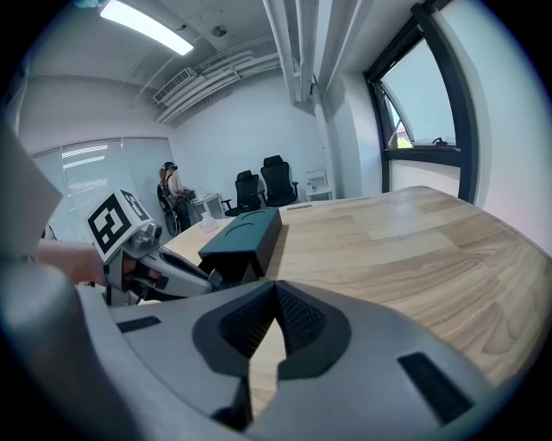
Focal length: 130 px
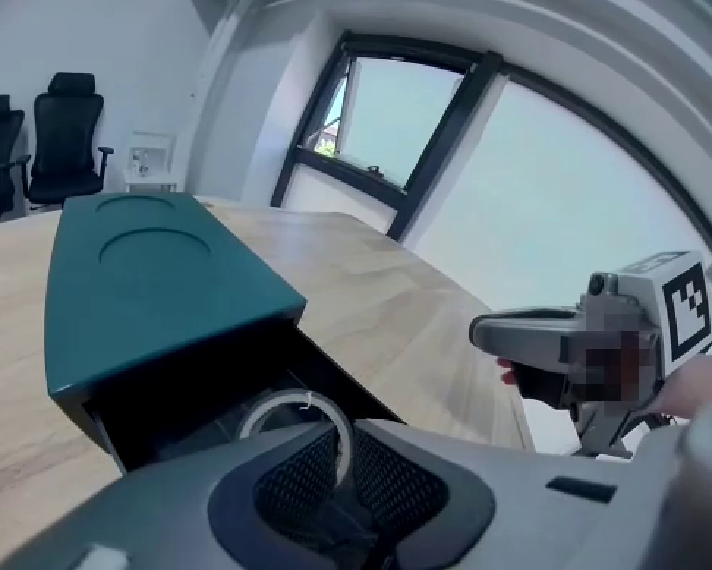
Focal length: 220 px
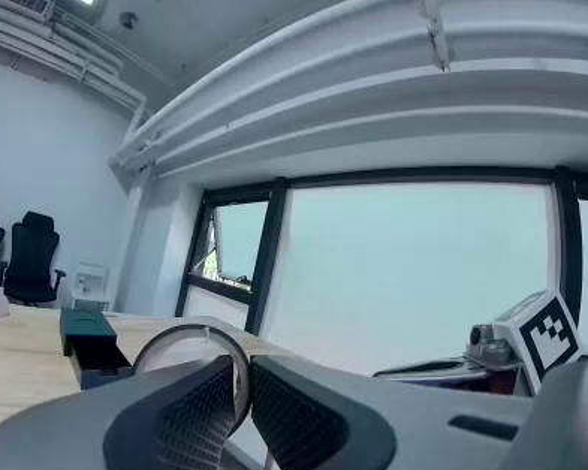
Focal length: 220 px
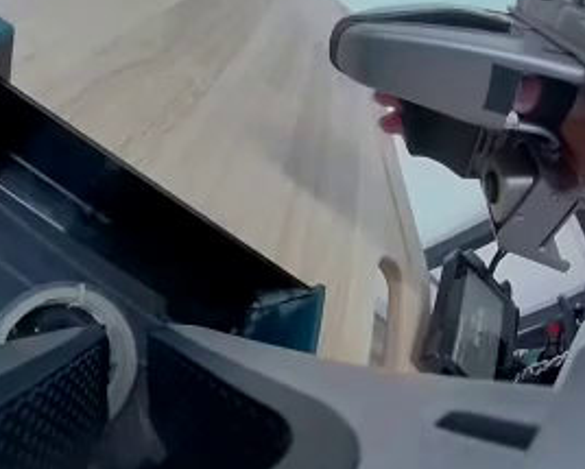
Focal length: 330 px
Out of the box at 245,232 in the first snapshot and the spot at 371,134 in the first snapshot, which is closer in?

Looks like the box at 245,232 in the first snapshot.

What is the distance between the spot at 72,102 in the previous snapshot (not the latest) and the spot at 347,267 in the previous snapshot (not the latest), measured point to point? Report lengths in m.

About 3.38 m apart.

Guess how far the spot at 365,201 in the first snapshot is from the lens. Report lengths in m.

It's roughly 0.47 m from the lens.

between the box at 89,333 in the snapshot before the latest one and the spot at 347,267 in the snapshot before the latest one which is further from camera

The spot at 347,267 in the snapshot before the latest one lies farther out.

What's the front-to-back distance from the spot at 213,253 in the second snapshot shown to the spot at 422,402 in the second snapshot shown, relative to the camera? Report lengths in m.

About 0.06 m.

